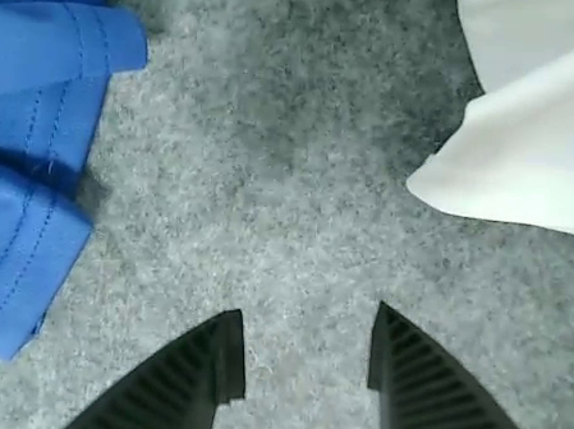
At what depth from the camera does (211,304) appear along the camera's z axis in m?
0.178

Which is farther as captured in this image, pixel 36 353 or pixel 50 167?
pixel 36 353

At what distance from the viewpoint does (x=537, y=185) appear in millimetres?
161

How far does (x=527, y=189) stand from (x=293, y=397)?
0.094 metres

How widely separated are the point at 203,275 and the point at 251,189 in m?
0.031

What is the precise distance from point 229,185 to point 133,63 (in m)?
0.045

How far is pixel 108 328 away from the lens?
0.183 m

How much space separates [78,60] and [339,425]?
0.132m

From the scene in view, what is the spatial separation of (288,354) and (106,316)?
0.194 ft

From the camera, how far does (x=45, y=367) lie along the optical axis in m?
0.189

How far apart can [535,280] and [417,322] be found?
0.035m

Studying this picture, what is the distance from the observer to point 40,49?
0.429 ft

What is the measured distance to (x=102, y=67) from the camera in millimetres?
138

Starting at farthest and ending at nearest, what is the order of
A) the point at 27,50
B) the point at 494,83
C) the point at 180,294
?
the point at 180,294 > the point at 494,83 > the point at 27,50

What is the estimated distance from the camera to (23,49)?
13.0cm

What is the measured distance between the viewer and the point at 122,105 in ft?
0.542

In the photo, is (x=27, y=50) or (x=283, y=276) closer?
(x=27, y=50)

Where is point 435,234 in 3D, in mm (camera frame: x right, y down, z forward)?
(43, 6, 167)

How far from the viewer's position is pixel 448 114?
0.159 meters

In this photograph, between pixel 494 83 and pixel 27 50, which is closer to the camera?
pixel 27 50

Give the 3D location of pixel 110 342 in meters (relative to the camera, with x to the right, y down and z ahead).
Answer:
(-0.057, 0.041, 0.184)

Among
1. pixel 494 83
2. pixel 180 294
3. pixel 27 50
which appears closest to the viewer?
pixel 27 50

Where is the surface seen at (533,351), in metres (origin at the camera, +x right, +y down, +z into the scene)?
(0.073, 0.041, 0.173)
